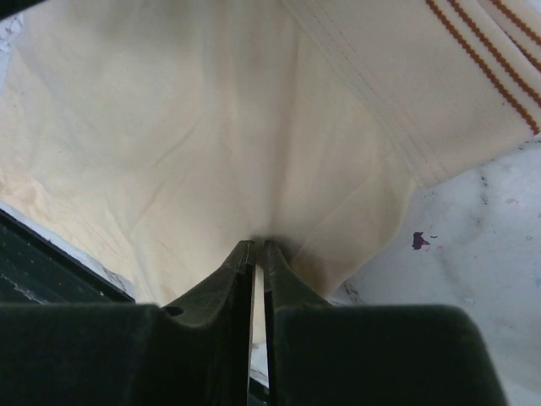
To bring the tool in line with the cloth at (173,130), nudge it left.
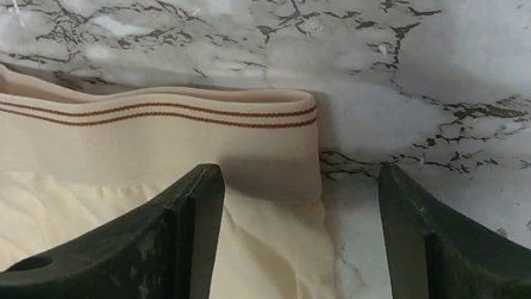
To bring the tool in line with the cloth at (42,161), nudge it left.
